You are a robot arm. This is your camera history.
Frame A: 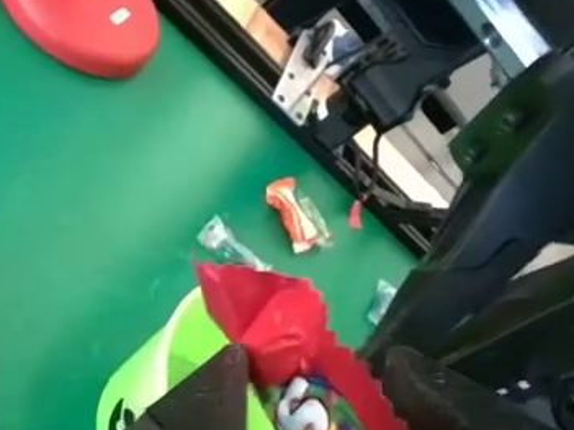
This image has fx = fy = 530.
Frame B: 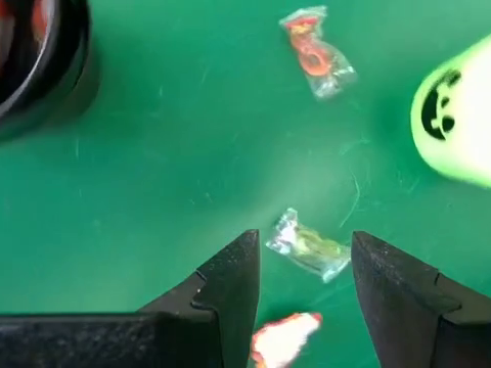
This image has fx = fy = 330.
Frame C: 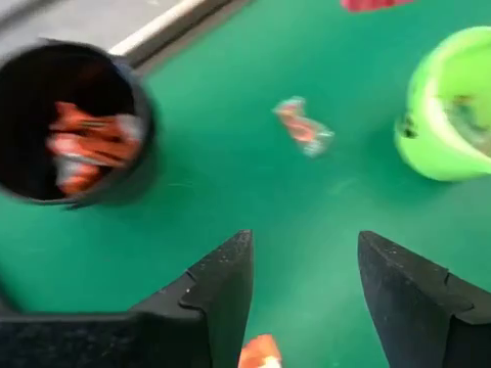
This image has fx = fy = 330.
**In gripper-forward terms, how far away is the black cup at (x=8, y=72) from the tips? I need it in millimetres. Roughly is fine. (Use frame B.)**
140 mm

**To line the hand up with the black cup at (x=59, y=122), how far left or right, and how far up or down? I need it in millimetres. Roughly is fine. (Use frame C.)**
Left by 245 mm, up by 1 mm

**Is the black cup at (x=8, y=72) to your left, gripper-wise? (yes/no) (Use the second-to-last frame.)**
Yes

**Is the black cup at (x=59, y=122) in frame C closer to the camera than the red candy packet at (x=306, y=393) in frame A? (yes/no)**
No

